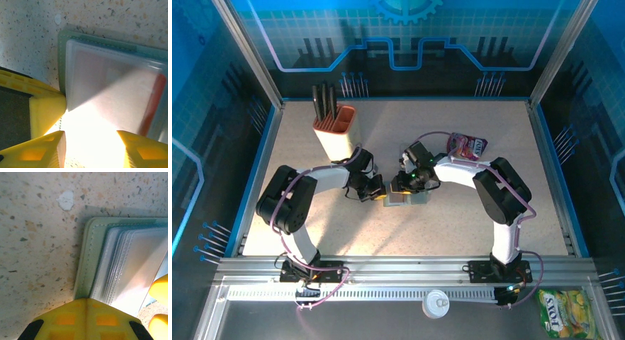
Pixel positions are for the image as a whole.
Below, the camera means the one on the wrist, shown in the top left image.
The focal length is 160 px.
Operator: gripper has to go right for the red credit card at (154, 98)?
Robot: yes
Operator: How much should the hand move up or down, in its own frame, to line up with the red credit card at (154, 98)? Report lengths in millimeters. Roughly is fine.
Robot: 26 up
